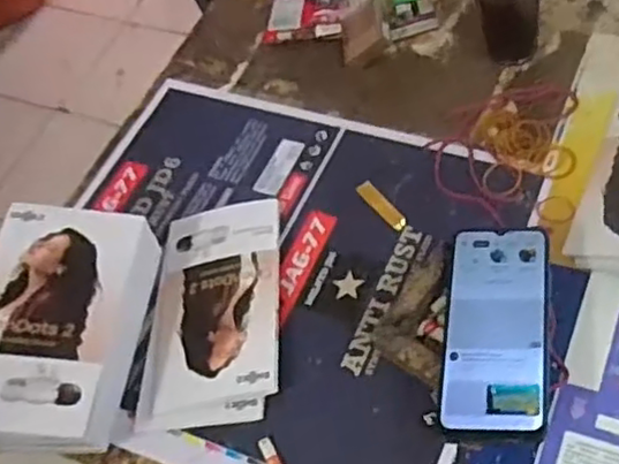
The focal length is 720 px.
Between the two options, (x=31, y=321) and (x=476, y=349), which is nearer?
(x=476, y=349)

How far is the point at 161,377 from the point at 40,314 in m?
0.097

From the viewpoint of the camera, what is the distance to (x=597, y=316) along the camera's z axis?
525 millimetres

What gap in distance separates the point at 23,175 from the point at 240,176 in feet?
4.287

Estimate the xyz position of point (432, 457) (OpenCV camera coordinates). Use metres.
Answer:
(0.090, 0.164, 0.517)

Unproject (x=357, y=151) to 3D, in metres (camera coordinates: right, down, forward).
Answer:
(0.048, -0.075, 0.677)

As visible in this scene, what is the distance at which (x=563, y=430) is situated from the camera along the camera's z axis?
49.4 centimetres

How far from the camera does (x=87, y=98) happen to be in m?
1.957

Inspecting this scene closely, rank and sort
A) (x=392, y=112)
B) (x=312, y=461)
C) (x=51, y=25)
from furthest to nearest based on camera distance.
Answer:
(x=51, y=25)
(x=392, y=112)
(x=312, y=461)

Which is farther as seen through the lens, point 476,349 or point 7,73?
point 7,73

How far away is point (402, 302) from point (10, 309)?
29.1 cm

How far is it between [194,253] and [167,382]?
11.4 cm

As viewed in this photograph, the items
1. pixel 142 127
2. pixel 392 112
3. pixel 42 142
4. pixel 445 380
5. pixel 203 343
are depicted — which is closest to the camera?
pixel 445 380

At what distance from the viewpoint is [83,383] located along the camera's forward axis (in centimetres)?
57.2

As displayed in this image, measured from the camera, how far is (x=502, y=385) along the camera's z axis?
1.549 ft

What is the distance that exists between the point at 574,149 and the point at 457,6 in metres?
0.236

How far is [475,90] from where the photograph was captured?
2.224 ft

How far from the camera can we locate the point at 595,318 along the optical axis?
525 millimetres

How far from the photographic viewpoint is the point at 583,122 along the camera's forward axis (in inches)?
24.25

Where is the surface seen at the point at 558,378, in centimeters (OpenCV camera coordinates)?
(18.5, 11.1, 51.3)

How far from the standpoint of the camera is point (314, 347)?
0.593 m

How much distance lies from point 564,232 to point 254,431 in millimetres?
289

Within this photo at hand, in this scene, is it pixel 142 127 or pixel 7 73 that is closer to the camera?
pixel 142 127
